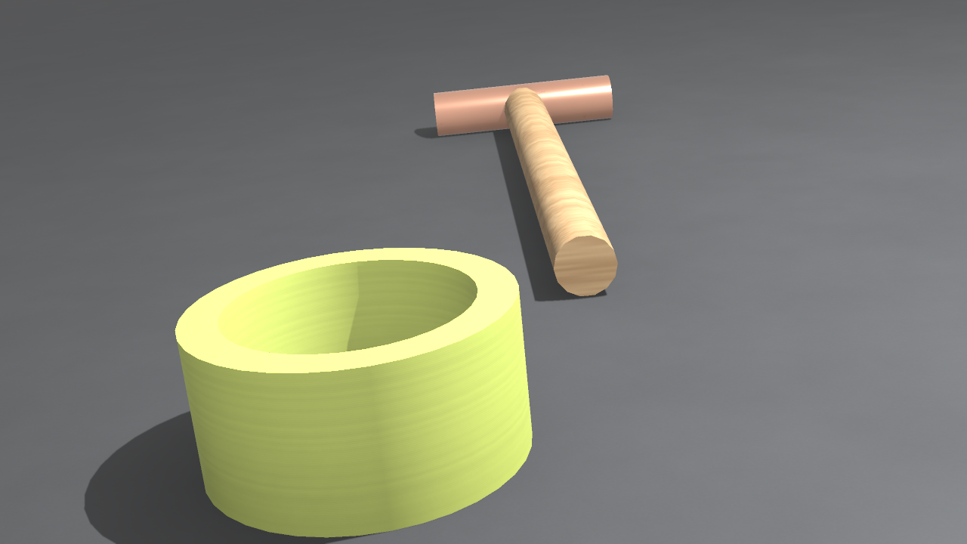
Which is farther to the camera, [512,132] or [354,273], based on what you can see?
[512,132]

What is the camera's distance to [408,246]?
0.567 metres

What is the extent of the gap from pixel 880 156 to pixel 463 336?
0.381 metres

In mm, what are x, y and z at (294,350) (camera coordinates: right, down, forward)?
(-61, 25, 398)

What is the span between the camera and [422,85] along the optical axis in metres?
0.952

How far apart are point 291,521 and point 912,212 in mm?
333

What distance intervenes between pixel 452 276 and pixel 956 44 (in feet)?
2.139

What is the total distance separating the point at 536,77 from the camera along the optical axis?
0.939m

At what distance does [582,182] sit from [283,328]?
28.2cm

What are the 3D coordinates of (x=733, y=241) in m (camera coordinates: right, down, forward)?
(0.107, -0.013, 0.530)

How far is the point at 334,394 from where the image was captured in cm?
31.6

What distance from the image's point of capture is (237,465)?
33.4 cm

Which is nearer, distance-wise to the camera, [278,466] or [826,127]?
[278,466]

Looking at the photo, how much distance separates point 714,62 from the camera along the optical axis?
0.928 metres

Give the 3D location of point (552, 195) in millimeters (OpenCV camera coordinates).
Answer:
(30, -33, 536)

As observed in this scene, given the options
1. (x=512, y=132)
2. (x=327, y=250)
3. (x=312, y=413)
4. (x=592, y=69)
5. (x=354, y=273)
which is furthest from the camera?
(x=592, y=69)

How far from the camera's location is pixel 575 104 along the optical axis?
2.513ft

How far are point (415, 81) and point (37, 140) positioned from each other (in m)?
0.286

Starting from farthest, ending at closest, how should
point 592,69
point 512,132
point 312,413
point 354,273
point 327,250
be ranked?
1. point 592,69
2. point 512,132
3. point 327,250
4. point 354,273
5. point 312,413

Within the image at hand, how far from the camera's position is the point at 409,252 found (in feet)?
1.314

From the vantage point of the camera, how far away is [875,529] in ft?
1.013

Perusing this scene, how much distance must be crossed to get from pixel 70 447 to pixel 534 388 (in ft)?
0.496

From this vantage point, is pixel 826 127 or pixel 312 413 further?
pixel 826 127
